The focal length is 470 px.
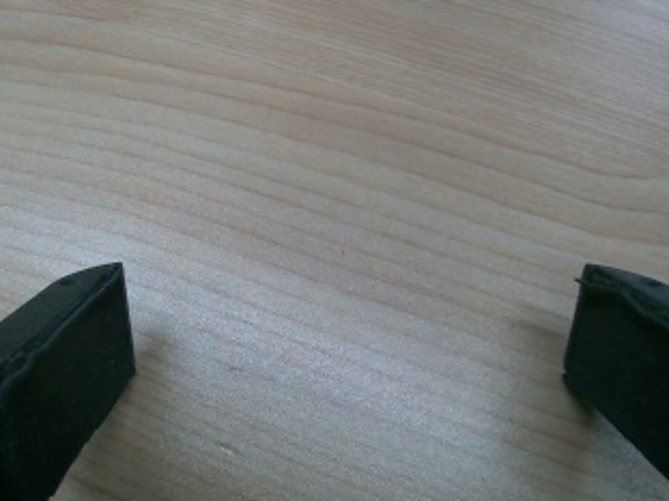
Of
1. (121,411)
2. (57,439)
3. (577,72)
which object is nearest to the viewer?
(57,439)

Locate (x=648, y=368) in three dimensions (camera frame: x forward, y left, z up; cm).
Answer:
(6.9, -4.5, -1.7)

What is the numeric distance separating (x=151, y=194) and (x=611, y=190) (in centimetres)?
11.7

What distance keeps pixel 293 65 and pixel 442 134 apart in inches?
1.86

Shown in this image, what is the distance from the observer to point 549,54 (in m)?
0.141

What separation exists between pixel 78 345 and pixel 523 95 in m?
0.127

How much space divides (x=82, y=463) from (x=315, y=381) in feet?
0.161

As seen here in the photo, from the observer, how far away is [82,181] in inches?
4.58

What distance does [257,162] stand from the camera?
0.398 ft

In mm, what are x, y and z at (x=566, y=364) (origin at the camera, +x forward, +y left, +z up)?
(100, -48, -24)

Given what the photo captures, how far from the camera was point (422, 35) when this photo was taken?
143 millimetres

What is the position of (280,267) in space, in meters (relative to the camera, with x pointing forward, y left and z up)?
(0.109, 0.013, -0.004)

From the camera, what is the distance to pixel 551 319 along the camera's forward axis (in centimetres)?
10.7

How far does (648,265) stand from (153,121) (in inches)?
5.12

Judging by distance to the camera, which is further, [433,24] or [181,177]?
[433,24]

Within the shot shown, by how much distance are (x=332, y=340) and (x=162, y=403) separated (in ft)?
0.125

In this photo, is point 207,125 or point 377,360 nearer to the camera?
point 377,360

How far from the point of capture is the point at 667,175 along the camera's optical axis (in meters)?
0.125

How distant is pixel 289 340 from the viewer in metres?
0.102

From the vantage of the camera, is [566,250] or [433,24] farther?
[433,24]

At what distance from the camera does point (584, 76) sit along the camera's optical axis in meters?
0.138

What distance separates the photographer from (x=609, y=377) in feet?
0.253

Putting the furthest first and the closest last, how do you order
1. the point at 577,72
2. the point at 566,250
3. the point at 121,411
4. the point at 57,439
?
the point at 577,72 → the point at 566,250 → the point at 121,411 → the point at 57,439
